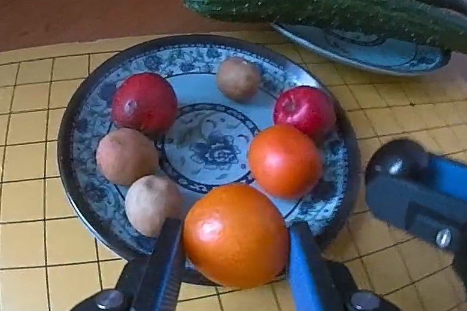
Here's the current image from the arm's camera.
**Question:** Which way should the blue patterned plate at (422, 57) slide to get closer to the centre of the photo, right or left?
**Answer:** left

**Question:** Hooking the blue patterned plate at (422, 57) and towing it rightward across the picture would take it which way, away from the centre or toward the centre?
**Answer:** away from the centre

